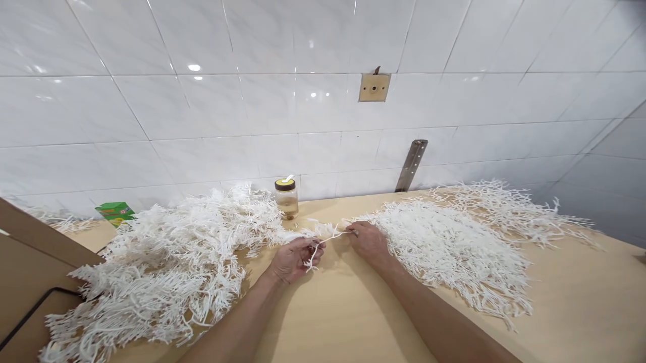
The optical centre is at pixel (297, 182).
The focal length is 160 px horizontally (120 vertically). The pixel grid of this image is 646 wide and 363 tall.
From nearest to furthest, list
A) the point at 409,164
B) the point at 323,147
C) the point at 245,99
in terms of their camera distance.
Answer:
the point at 245,99
the point at 323,147
the point at 409,164

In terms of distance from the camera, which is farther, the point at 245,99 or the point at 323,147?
the point at 323,147

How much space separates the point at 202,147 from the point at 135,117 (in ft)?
0.591

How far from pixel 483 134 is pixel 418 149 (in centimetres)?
30.3

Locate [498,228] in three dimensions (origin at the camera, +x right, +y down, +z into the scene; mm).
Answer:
(635, 193, 506)

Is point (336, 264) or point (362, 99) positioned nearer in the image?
point (336, 264)

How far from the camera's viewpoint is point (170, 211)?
1.934 ft

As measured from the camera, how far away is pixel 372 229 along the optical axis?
1.307 ft

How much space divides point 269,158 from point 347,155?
28.8cm

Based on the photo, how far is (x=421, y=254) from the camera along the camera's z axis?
39.0cm

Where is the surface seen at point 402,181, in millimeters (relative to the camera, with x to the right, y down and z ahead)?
(462, -4, 710)

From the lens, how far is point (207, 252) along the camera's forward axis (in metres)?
0.365

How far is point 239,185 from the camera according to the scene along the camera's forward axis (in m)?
0.587

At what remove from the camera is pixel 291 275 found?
33.5 centimetres

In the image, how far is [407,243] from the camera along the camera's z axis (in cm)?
41.3

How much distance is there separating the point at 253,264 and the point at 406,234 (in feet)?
1.362

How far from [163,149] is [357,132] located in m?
0.631

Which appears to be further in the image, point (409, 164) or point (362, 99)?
point (409, 164)

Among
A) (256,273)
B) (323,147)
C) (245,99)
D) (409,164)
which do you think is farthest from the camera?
(409,164)

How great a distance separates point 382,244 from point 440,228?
232 millimetres

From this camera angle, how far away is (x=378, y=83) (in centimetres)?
46.5

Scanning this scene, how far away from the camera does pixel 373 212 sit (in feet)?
1.870

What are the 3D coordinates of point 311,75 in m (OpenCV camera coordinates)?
(0.035, -0.385, 0.433)
